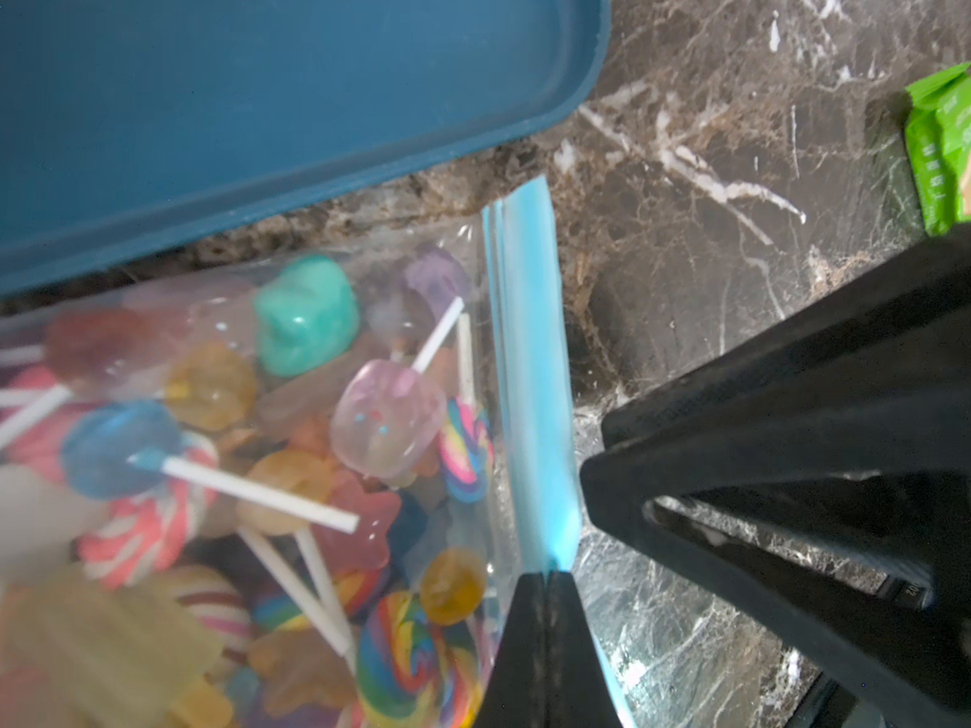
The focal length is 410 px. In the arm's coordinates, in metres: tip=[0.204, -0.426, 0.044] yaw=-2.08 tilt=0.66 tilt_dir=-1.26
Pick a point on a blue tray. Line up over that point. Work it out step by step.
Blue tray: pixel (156, 120)
Where the gripper would land: (496, 546)
Gap right in the image ~ -0.073 m
Gap up in the image ~ 0.096 m
Image right, in the arm's axes = (cos(yaw), sin(yaw)) = (cos(-2.08), sin(-2.08)) = (-0.487, -0.873)
Image up, in the arm's axes = (-sin(yaw), cos(yaw)) = (0.873, -0.487)
Move = gap right * image right + gap up * image up = -0.073 * (-0.487, -0.873) + 0.096 * (0.873, -0.487) = (0.119, 0.017) m
Goal = tip + move = (0.204, -0.426) + (0.119, 0.017) = (0.323, -0.409) m
Length of the move = sqrt(0.119**2 + 0.017**2) = 0.120 m
Lined up before moving (within 0.02 m)? 0.120 >= 0.02, so no
